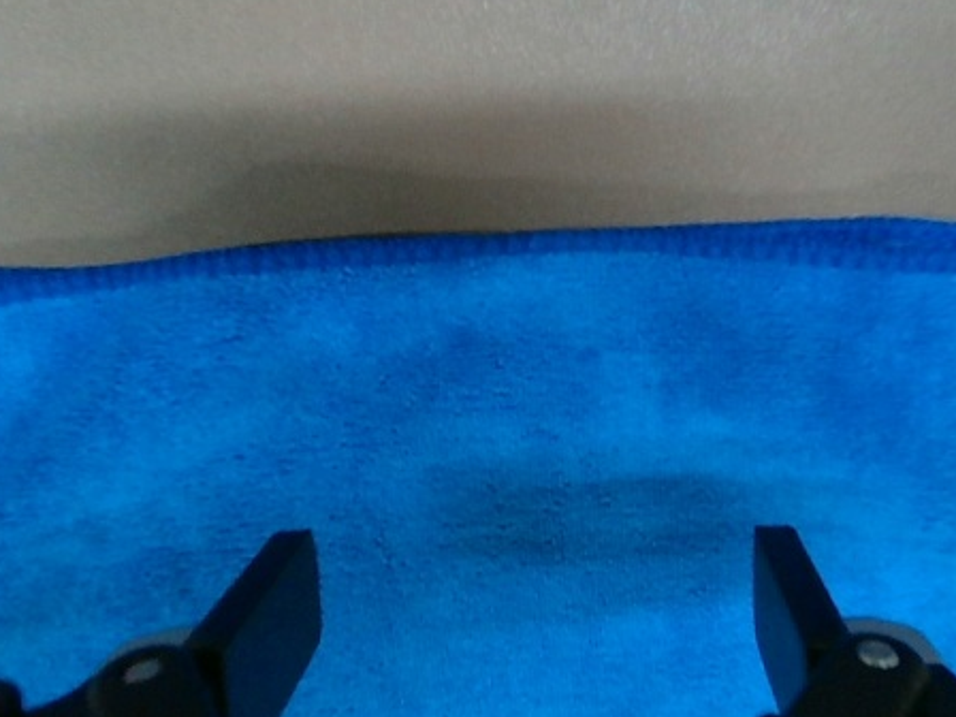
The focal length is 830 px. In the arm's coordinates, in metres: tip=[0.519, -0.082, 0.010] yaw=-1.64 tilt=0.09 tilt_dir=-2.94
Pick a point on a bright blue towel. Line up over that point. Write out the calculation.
Bright blue towel: at (530, 438)
Going straight down, the gripper lands at: (537, 526)
Offset right in the picture ~ -0.001 m
Offset up in the picture ~ 0.020 m
Picture right, in the arm's axes = (cos(yaw), sin(yaw)) = (cos(-1.64), sin(-1.64)) = (-0.069, -0.998)
Picture up, in the arm's axes = (-sin(yaw), cos(yaw)) = (0.998, -0.069)
Move = offset right * picture right + offset up * picture up = -0.001 * (-0.069, -0.998) + 0.020 * (0.998, -0.069) = (0.020, 0.000) m
Goal = tip + move = (0.519, -0.082) + (0.020, 0.000) = (0.539, -0.082) m
Distance to move = sqrt(0.020**2 + 0.000**2) = 0.02000 m
Lined up before the move (within 0.02 m)? 0.02000 >= 0.02, so no
